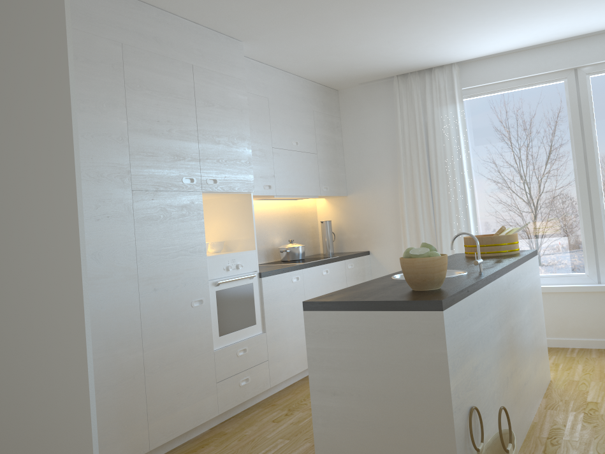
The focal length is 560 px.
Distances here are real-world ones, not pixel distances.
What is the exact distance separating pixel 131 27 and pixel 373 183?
3.24m

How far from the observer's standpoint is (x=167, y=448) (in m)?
3.44

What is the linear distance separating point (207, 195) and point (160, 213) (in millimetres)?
659

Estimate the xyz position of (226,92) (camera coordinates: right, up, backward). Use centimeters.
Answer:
(-55, 97, -402)

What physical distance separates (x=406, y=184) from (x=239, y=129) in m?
2.17

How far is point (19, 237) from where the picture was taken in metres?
1.90

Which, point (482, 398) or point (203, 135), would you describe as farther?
point (203, 135)

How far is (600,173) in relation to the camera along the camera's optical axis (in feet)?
16.1

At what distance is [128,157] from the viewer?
3.19 m

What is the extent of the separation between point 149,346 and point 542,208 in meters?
3.72

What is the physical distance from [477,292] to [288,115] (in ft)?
9.95

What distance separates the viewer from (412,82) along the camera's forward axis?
5559 mm

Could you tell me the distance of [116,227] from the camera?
3.09 metres

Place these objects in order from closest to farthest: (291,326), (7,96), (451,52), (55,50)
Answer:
1. (55,50)
2. (7,96)
3. (291,326)
4. (451,52)

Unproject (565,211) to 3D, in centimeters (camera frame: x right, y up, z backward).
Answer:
(237, 14, -507)

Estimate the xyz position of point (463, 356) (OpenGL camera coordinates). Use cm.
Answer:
(64, -52, -227)

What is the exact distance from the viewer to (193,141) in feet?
12.1

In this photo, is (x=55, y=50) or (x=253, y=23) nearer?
(x=55, y=50)

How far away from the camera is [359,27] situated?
162 inches

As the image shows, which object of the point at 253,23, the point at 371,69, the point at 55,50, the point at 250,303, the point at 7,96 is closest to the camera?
the point at 55,50

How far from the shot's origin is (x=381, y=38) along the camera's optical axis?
4.42 meters

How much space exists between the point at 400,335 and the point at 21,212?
1422mm

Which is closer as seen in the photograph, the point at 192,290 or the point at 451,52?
the point at 192,290
